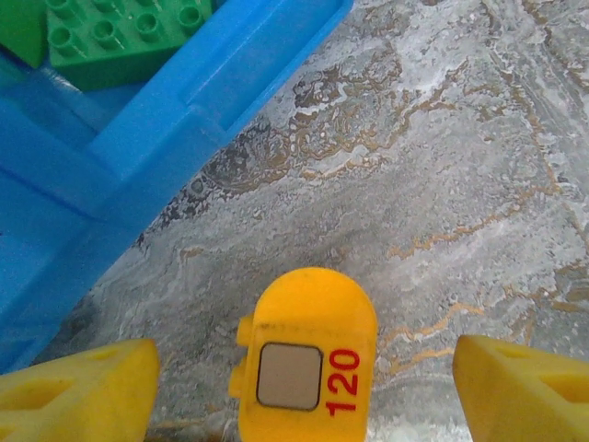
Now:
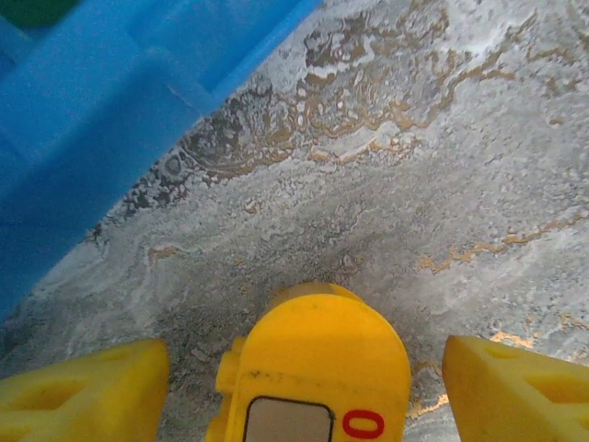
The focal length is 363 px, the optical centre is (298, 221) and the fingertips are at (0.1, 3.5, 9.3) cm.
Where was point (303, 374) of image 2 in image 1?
[299, 325]
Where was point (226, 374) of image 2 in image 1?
[244, 331]
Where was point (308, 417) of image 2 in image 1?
[304, 356]
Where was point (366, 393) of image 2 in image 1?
[345, 337]
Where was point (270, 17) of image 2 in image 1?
[268, 75]
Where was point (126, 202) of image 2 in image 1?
[162, 215]
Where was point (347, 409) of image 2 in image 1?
[332, 349]
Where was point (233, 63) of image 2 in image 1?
[242, 109]
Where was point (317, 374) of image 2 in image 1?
[310, 324]
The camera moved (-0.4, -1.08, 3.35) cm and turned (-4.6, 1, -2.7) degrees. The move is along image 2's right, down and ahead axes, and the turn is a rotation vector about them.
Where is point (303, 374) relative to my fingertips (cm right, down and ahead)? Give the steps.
In image 1: (299, 325)
Lens distortion: small
Corrected for the turn = (299, 325) rotated by (4.6, -1, 2.7) degrees = (289, 294)
Parallax in y = 294 - 374 = -80 px
Pixels from centre = 294 - 221 = 73 px
Depth = (focal length · move down - pixels from centre · move ahead) / parallax = (363 · (-1.08) - 73 · 3.35) / (-80) = (-392.04 - 244.55) / (-80) = -636.59 / (-80) = 8.0 cm
Right of the camera = (x - centre x) · depth / focal length = (303 - 298) · 8.0 / 363 = 0.1 cm
Down from the camera = (y - centre y) · depth / focal length = (374 - 221) · 8.0 / 363 = 3.4 cm
From the fingertips = (right, down, depth) - fingertips = (0.1, 3.4, 8.0) - (0.1, 3.5, 9.3) = (0.0, -0.1, -1.3) cm
Between the fingers? yes
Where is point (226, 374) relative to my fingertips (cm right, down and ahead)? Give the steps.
In image 1: (244, 331)
Lens distortion: small
Corrected for the turn = (244, 331) rotated by (4.6, -1, 2.7) degrees = (234, 297)
Parallax in y = 297 - 374 = -77 px
Pixels from centre = 297 - 221 = 76 px
Depth = (focal length · move down - pixels from centre · move ahead) / parallax = (363 · (-1.08) - 76 · 3.35) / (-77) = (-392.04 - 254.6) / (-77) = -646.64 / (-77) = 8.4 cm
Right of the camera = (x - centre x) · depth / focal length = (226 - 298) · 8.4 / 363 = -1.7 cm
Down from the camera = (y - centre y) · depth / focal length = (374 - 221) · 8.4 / 363 = 3.5 cm
From the fingertips = (right, down, depth) - fingertips = (-1.7, 3.5, 8.4) - (0.1, 3.5, 9.3) = (-1.8, 0.0, -0.9) cm
Between the fingers? yes
